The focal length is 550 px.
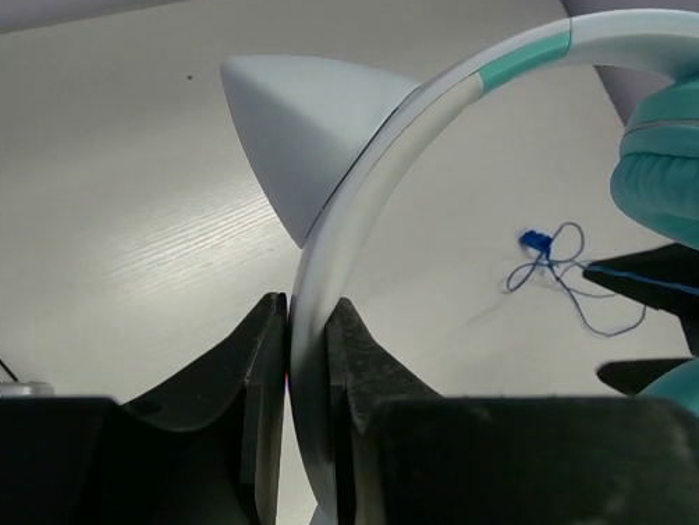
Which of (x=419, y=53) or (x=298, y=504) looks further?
(x=419, y=53)

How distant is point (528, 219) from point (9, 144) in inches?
21.65

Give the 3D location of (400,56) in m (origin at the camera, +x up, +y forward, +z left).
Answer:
(0.242, 0.634, -0.059)

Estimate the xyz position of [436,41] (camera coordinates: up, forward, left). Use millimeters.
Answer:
(270, 660, -106)

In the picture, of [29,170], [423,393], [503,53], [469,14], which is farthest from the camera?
[469,14]

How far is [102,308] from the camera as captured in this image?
45.4 cm

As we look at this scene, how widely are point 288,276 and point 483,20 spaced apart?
43.8 cm

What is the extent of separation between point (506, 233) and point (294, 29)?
33.2 cm

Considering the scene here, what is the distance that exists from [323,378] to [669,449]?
3.67 inches

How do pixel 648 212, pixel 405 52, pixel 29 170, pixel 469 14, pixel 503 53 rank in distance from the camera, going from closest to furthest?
pixel 503 53, pixel 648 212, pixel 29 170, pixel 405 52, pixel 469 14

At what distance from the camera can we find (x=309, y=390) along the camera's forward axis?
121mm

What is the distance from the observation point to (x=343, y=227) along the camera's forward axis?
0.392ft

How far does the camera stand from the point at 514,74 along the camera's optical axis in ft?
0.394

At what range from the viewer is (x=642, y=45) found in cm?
12.4

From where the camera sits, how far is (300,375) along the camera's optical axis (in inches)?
4.77

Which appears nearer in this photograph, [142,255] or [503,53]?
[503,53]

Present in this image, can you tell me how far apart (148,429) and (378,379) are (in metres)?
0.052

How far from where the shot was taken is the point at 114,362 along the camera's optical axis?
0.450 m

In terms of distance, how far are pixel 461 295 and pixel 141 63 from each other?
40.5 centimetres

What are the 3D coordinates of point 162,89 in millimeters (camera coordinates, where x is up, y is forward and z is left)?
(166, 512, 181)

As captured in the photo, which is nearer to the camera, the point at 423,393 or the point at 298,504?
the point at 423,393

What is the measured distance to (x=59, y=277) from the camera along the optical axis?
445 millimetres

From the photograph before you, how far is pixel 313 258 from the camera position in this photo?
121mm
